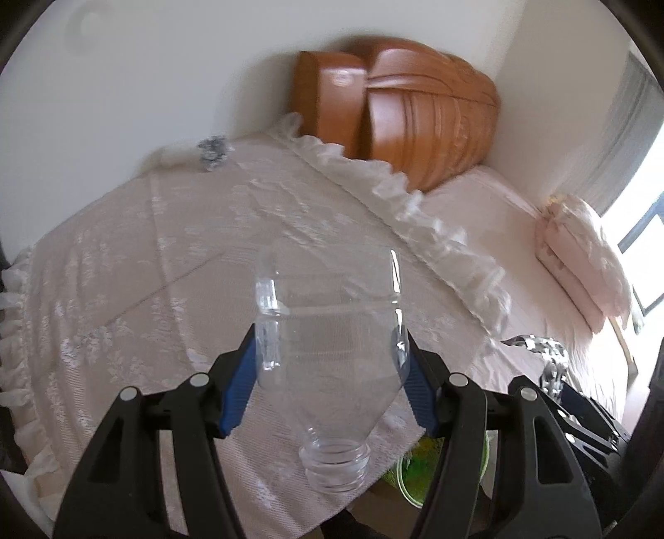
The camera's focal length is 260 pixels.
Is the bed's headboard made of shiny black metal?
No, the headboard is brown and looks like carved wood.
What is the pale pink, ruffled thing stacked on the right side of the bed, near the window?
A pillow or cushion
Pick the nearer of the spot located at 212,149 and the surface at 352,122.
Closer: the spot located at 212,149
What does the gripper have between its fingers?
It is holding a clear plastic bottle upside down.
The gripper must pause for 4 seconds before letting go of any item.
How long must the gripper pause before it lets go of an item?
It must pause for 4 seconds.
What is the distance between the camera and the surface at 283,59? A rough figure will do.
387 mm or so.
